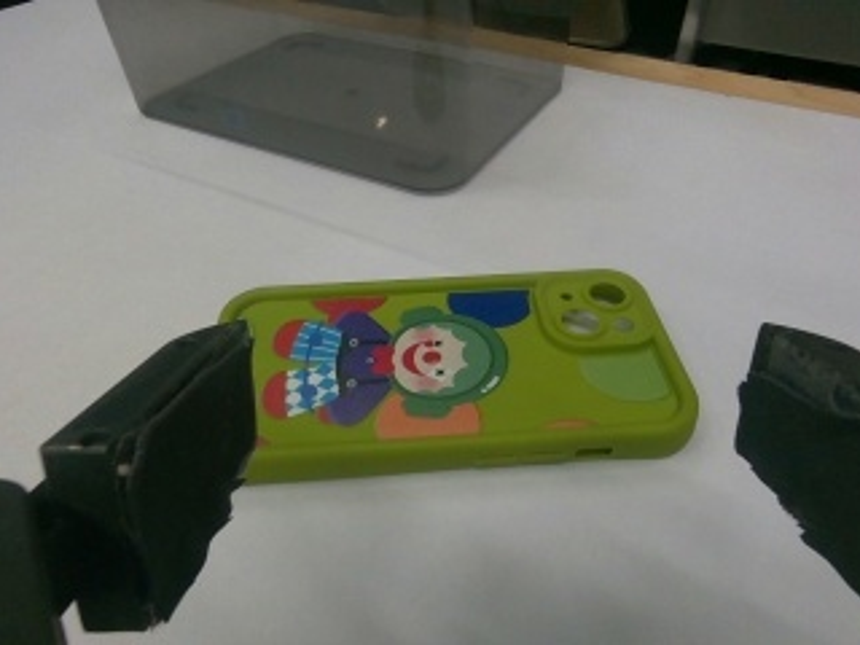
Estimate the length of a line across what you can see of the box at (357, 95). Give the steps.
Real span ≈ 24.7 cm
Edge pixels: (135, 95), (554, 95)
Apparent span = 554 - 135 = 419 px
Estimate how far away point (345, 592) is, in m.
0.147
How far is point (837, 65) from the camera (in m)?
1.454
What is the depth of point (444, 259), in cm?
24.5
